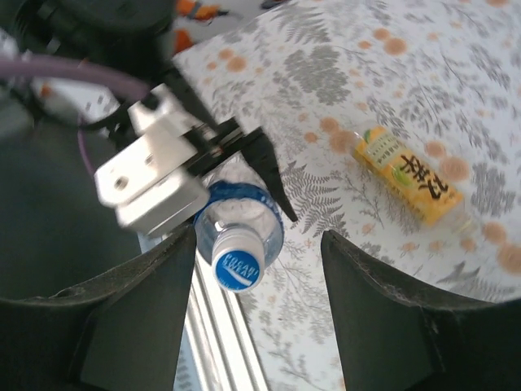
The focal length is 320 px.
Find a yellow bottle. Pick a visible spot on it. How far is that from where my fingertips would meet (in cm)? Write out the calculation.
Where the fingertips would meet: pixel (258, 235), depth ≈ 14.9 cm
Yellow bottle: pixel (429, 195), depth ≈ 42.2 cm
Forward = object depth - fingertip depth = 42.2 - 14.9 = 27.3 cm
Right of the fingertips ≈ 22.3 cm
Down from the fingertips ≈ -1.8 cm
Straight-line distance = √(forward² + right² + down²) = √(27.3² + 22.3² + (-1.8)²) = 35.3 cm
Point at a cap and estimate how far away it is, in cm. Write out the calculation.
Location: (238, 256)
Edge pixels: (238, 227), (238, 292)
Apparent size = 292 - 227 = 65 px
Real size ≈ 3.7 cm
Distance = focal length × real size / apparent size = 320 × 3.7 / 65 = 18.2 cm
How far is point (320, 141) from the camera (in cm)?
55.2
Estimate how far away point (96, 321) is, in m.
0.060
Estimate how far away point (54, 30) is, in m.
0.192
